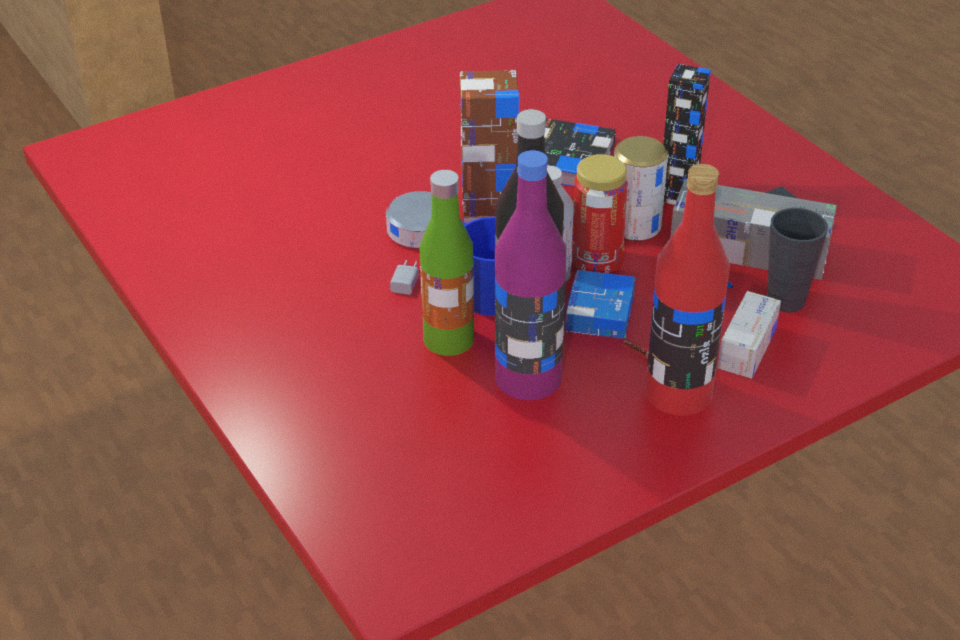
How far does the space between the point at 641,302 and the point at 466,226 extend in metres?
0.232

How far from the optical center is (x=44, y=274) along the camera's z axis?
3023mm

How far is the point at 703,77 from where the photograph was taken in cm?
179.1

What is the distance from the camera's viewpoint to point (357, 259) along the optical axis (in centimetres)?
182.1

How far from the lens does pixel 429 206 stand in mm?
1847

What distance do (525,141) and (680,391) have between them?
323 millimetres

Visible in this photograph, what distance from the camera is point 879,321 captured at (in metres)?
1.722

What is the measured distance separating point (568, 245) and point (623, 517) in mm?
395

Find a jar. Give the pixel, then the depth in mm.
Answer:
[599,214], 1723 mm

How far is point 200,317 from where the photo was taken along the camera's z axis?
173.7 centimetres

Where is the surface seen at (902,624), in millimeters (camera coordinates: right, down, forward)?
(681, 491, 2319)

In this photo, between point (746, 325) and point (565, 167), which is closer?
point (746, 325)

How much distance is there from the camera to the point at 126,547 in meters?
2.454

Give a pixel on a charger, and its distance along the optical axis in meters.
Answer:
(404, 279), 1.762 meters

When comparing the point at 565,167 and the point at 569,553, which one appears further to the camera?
the point at 565,167

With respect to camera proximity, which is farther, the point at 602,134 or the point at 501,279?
the point at 602,134

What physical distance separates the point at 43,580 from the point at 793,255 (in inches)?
55.48

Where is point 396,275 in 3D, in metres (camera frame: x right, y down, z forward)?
(-0.103, -0.055, 1.768)

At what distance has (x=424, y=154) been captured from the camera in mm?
1999
